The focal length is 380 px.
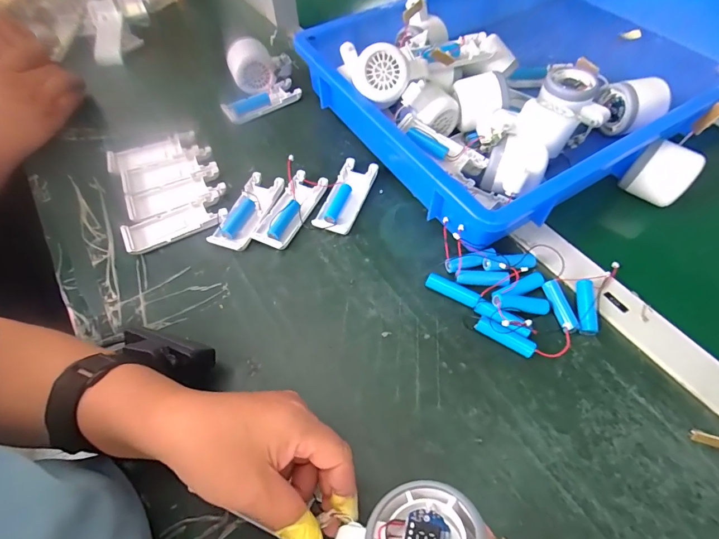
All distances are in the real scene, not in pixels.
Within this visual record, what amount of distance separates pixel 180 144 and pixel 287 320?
28.6 cm

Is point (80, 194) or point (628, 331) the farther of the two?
point (80, 194)

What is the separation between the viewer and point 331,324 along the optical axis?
0.349m

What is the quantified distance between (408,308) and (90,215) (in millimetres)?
366

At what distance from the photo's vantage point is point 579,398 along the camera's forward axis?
308 mm

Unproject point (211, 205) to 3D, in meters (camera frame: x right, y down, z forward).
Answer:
(-0.166, -0.072, 0.422)

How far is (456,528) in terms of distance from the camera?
0.185m

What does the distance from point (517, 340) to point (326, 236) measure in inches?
8.32

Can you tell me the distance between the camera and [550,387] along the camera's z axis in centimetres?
31.4

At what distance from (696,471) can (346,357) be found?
276 mm

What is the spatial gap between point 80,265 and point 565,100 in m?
0.562

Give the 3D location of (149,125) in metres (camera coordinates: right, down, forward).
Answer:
(-0.291, -0.199, 0.522)

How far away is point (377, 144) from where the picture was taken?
0.441 m

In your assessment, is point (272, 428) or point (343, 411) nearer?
point (272, 428)

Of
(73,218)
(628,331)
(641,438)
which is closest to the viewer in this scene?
(641,438)

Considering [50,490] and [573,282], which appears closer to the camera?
[50,490]

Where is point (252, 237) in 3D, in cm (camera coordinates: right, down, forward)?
(-11.3, -3.3, 39.5)

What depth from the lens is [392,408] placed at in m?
0.310

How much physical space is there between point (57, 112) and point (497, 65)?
56.5cm

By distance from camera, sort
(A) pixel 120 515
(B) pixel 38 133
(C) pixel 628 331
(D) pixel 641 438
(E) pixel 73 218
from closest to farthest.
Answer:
(A) pixel 120 515
(D) pixel 641 438
(C) pixel 628 331
(E) pixel 73 218
(B) pixel 38 133

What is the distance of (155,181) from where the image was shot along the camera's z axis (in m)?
0.442

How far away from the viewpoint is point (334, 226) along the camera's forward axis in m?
0.396

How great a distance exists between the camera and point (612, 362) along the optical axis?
0.325 m
